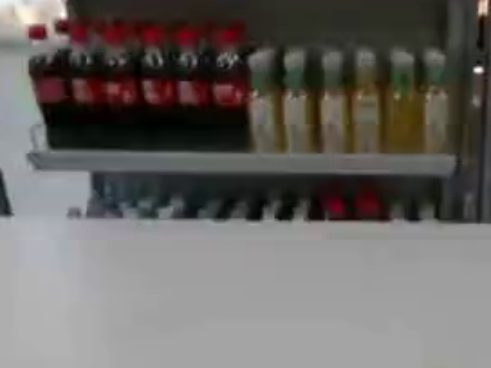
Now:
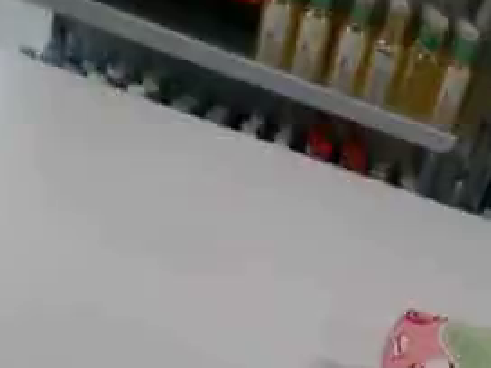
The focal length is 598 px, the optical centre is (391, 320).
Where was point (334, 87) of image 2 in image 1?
[331, 151]
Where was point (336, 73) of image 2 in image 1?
[328, 138]
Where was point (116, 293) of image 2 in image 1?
out of view
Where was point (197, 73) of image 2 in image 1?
[214, 179]
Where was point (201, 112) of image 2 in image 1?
[222, 213]
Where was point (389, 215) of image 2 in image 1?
[353, 249]
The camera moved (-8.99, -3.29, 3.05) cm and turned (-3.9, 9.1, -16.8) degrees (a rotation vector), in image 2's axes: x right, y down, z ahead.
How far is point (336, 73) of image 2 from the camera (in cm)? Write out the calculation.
Match in image 1: (328, 138)
Lens distortion: small
With the camera's turn undone = (328, 138) rotated by (3.9, -9.1, 16.8) degrees = (293, 63)
Parallax in x = 293 - 336 = -43 px
Pixels from centre = 293 - 391 = -98 px
Depth = (focal length * move right - pixels from centre * move ahead) / parallax = (598 * (-8.99) - (-98) * 3.05) / (-43) = (-5376.02 - (-298.9)) / (-43) = -5077.12 / (-43) = 118.1 cm
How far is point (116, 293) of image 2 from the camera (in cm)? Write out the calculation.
Match in image 1: out of view, so can't triangulate
Depth by eye ~ 26.7 cm
